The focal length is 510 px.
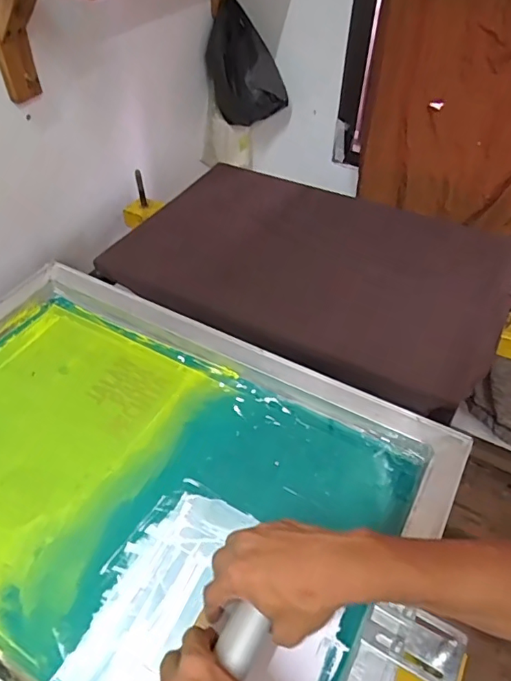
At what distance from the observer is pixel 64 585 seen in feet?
1.652

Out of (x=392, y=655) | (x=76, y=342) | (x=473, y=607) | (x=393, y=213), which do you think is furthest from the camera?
(x=393, y=213)

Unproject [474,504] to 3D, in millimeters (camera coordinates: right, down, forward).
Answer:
(621, 465, 1461)

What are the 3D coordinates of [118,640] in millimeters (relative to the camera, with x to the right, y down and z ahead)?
(-126, 277, 472)

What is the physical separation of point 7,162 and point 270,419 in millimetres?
629

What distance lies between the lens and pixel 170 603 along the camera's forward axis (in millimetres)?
495

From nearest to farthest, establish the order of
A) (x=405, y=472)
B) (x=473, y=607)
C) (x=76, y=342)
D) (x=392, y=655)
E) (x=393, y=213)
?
(x=473, y=607) < (x=392, y=655) < (x=405, y=472) < (x=76, y=342) < (x=393, y=213)

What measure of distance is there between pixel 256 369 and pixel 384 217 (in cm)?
42.5

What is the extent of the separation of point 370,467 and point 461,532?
984 millimetres

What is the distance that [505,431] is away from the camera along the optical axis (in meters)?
1.424

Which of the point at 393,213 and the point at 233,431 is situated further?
the point at 393,213

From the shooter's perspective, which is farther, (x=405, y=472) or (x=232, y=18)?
(x=232, y=18)

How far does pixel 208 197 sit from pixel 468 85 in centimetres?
55.2

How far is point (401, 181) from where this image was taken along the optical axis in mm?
1203

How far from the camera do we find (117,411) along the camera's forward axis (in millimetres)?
644

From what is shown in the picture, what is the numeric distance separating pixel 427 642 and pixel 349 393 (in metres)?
0.272

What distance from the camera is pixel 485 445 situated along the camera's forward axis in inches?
61.37

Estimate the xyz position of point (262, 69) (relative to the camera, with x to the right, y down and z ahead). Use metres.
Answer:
(0.015, -0.592, 1.098)

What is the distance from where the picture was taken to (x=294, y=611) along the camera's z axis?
364 mm

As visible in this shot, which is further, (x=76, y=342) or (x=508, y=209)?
(x=508, y=209)

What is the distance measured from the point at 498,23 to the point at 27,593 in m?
1.103

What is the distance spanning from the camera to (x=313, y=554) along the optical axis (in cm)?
36.9

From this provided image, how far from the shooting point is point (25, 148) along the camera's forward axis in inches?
33.57
